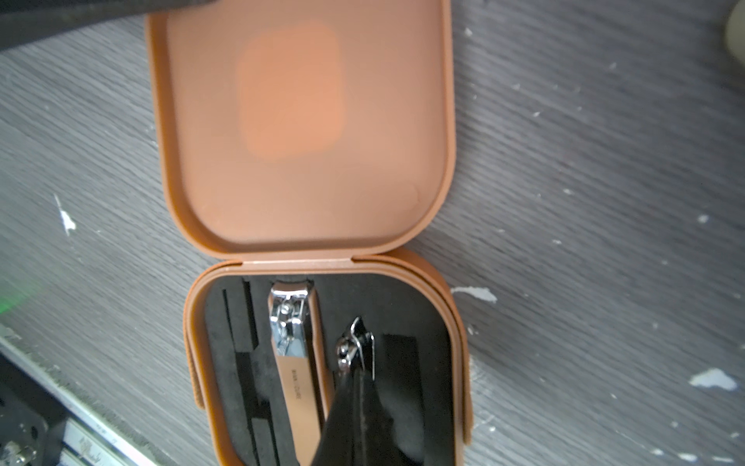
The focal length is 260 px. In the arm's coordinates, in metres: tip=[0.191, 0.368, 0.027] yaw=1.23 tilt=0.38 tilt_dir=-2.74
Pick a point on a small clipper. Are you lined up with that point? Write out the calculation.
Small clipper: pixel (355, 343)
Going straight down, the gripper lands at: (374, 355)
Gap right in the image ≈ -0.003 m
Gap up in the image ≈ 0.017 m
Image right, in the arm's axes = (cos(yaw), sin(yaw)) = (cos(1.23), sin(1.23)) = (0.334, 0.942)
Image up, in the arm's axes = (-sin(yaw), cos(yaw)) = (-0.942, 0.334)
Move = gap right · image right + gap up · image up = -0.003 · (0.334, 0.942) + 0.017 · (-0.942, 0.334) = (-0.017, 0.003) m
Goal = tip + move = (0.191, 0.368) + (-0.017, 0.003) = (0.174, 0.371) m
Length of the move = √((-0.017)² + 0.003²) = 0.017 m
Lined up (within 0.02 m)? 0.017 < 0.02, so yes
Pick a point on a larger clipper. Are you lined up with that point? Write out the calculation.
Larger clipper: pixel (294, 355)
Going straight down, the gripper lands at: (374, 355)
Gap right in the image ≈ -0.025 m
Gap up in the image ≈ 0.009 m
Image right, in the arm's axes = (cos(yaw), sin(yaw)) = (cos(1.23), sin(1.23)) = (0.334, 0.942)
Image up, in the arm's axes = (-sin(yaw), cos(yaw)) = (-0.942, 0.334)
Move = gap right · image right + gap up · image up = -0.025 · (0.334, 0.942) + 0.009 · (-0.942, 0.334) = (-0.017, -0.021) m
Goal = tip + move = (0.191, 0.368) + (-0.017, -0.021) = (0.174, 0.347) m
Length of the move = √((-0.017)² + (-0.021)²) = 0.027 m
Lined up (within 0.02 m)? 0.027 ≥ 0.02, so no
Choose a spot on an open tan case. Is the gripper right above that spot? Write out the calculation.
Open tan case: pixel (306, 133)
Going straight down, the gripper lands at: (374, 355)
Gap right in the image ≈ -0.023 m
Gap up in the image ≈ 0.083 m
Image right, in the arm's axes = (cos(yaw), sin(yaw)) = (cos(1.23), sin(1.23)) = (0.334, 0.942)
Image up, in the arm's axes = (-sin(yaw), cos(yaw)) = (-0.942, 0.334)
Move = gap right · image right + gap up · image up = -0.023 · (0.334, 0.942) + 0.083 · (-0.942, 0.334) = (-0.086, 0.006) m
Goal = tip + move = (0.191, 0.368) + (-0.086, 0.006) = (0.105, 0.374) m
Length of the move = √((-0.086)² + 0.006²) = 0.086 m
Lined up (within 0.02 m)? 0.086 ≥ 0.02, so no
